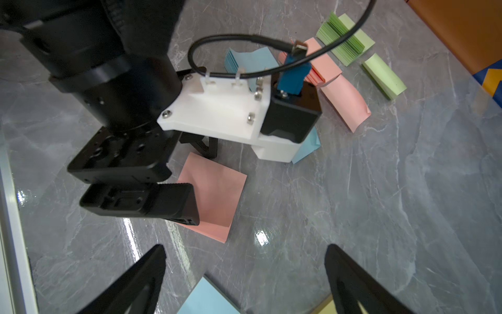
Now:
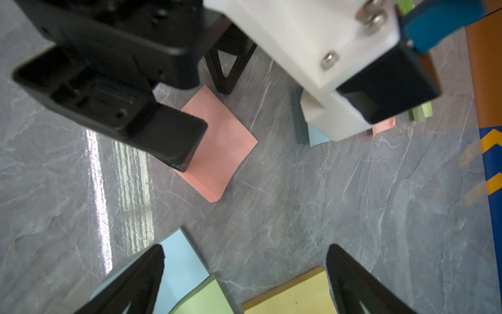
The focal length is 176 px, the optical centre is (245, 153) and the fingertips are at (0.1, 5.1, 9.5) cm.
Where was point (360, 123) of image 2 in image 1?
[292, 146]
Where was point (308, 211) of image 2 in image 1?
[318, 221]
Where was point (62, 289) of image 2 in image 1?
out of view
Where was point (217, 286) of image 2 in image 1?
out of view
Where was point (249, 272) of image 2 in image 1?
[280, 300]
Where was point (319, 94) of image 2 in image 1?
[252, 142]
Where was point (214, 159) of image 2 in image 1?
[220, 205]
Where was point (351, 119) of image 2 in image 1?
[283, 146]
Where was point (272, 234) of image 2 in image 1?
[290, 256]
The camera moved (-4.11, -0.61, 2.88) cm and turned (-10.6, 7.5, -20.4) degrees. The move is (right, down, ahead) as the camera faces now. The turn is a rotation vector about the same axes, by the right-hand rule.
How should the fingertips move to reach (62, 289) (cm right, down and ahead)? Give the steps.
Same point in image 1: out of view, so can't triangulate
Estimated depth ≈ 14.1 cm
Right of the camera ≈ -14.7 cm
Down from the camera ≈ 10.2 cm
From the fingertips = (right, down, depth) - fingertips = (-14.7, 10.2, 14.1) - (0.1, 5.1, 9.5) = (-14.8, 5.1, 4.6) cm
Is that point where the fingertips would close? no
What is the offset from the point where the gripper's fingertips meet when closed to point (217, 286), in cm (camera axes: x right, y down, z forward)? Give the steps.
Same point in image 1: out of view, so can't triangulate
Estimated depth ≈ 16.8 cm
Right of the camera ≈ -2.7 cm
Down from the camera ≈ 11.9 cm
From the fingertips = (right, down, depth) - fingertips = (-2.7, 11.9, 16.8) - (0.1, 5.1, 9.5) = (-2.8, 6.8, 7.3) cm
Is that point where the fingertips would close? no
